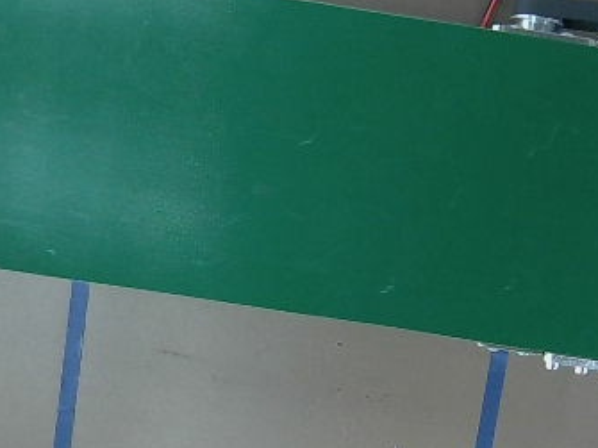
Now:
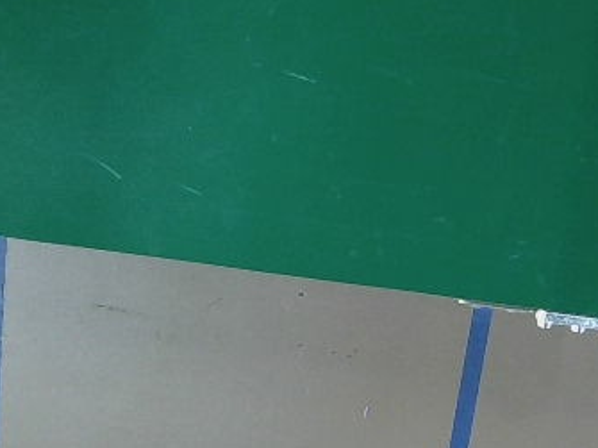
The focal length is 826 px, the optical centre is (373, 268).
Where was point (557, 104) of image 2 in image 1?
[560, 179]
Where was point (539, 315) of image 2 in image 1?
[547, 357]
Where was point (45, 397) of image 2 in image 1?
[113, 432]
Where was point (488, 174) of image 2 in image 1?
[502, 236]
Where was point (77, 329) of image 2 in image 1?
[144, 371]
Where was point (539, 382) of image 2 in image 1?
[549, 426]
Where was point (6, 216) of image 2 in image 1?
[100, 267]
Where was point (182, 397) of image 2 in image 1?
[233, 434]
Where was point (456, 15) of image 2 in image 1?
[475, 107]
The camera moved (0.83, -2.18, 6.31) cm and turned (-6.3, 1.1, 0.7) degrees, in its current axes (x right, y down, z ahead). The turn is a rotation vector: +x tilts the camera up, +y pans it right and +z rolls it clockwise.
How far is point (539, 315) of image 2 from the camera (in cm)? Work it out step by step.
Same point in image 1: (547, 357)
Lens distortion: small
With the camera's turn undone = (547, 357) rotated by (6.3, -1.1, -0.7) degrees = (530, 264)
Disparity in y = 264 - 315 = -51 px
Pixels from centre = 264 - 268 = -4 px
Depth = (focal length × move down - pixels from centre × move ahead) / disparity = (826 × (-2.18) - (-4) × 6.31) / (-51) = (-1800.68 - (-25.24)) / (-51) = -1775.44 / (-51) = 34.8 cm
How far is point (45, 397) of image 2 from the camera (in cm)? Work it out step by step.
Same point in image 1: (113, 432)
Lens distortion: small
With the camera's turn undone = (113, 432) rotated by (6.3, -1.1, -0.7) degrees = (101, 343)
Disparity in x = 101 - 45 = 56 px
Pixels from centre = 101 - 373 = -272 px
Depth = (focal length × move right - pixels from centre × move ahead) / disparity = (826 × 0.83 - (-272) × 6.31) / 56 = (685.58 - (-1716.32)) / 56 = 2401.9 / 56 = 42.9 cm
